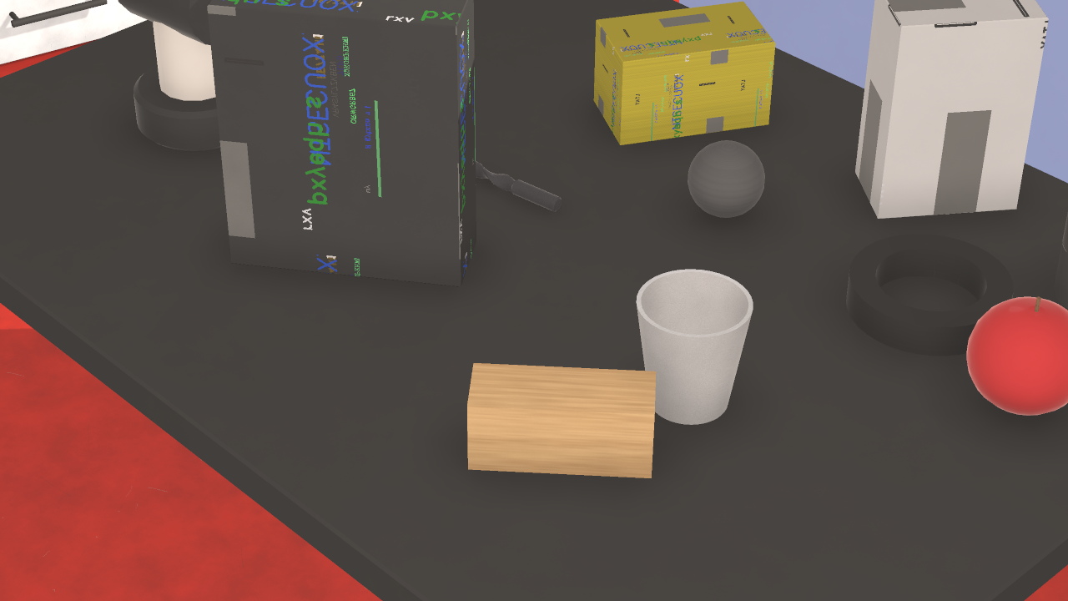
Hey, which is nearer the camera, the cup at x=690, y=358 or the box at x=682, y=73?
The cup

Which is closer: pixel x=1012, y=68, pixel x=862, y=73?
Pixel x=1012, y=68

Does the gap between the lens and the block at x=561, y=420 exceed 0.6 m?
Yes

Could you check if pixel x=282, y=93 is closer to the camera than 3 m?
Yes

Find the real distance, not the image one, between the block at x=561, y=420 and the cup at x=690, y=358. Measure in m.
0.09 m

What is the distance between the camera and pixel x=586, y=280? Measure in m.
1.47 m

